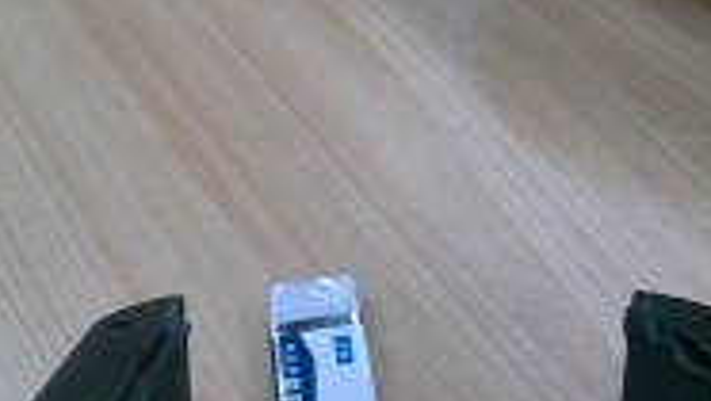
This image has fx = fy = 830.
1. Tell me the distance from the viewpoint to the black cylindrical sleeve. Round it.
no black cylindrical sleeve in this image
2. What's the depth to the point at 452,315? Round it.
16 cm
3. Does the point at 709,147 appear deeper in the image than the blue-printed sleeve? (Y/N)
Y
